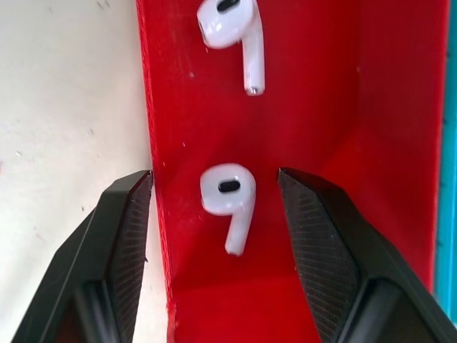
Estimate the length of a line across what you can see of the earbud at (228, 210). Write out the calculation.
Actual span ≈ 3.3 cm
Opposite edges: (228, 163), (228, 253)
Apparent span = 253 - 163 = 90 px
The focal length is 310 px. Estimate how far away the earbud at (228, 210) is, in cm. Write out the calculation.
Distance = focal length × actual span / apparent span = 310 × 3.3 / 90 = 11.4 cm
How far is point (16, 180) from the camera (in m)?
0.13
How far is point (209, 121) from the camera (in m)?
0.11
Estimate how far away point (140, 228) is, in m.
0.08
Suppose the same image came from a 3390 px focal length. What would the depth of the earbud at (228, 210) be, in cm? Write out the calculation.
Distance = focal length × actual span / apparent span = 3390 × 3.3 / 90 = 124.3 cm
